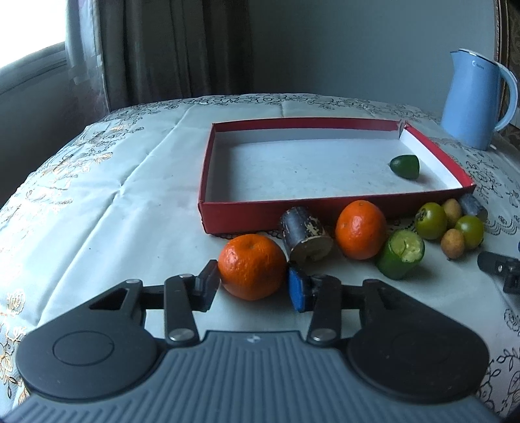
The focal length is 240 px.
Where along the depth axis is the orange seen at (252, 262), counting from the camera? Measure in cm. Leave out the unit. 13.0
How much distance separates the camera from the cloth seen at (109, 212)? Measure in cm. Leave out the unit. 23.2
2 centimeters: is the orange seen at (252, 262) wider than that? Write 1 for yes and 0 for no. 1
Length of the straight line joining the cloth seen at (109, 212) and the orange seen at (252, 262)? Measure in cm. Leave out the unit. 18.9
